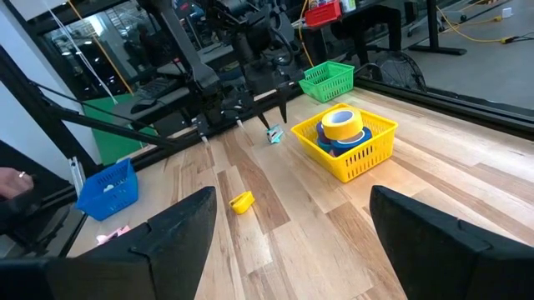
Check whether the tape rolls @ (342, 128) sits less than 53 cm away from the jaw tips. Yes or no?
Yes

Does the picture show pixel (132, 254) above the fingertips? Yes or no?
No

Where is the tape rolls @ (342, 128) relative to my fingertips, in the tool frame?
Right 9.4 cm / down 5.5 cm / forward 28.8 cm

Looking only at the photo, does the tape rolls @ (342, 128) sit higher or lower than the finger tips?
Higher

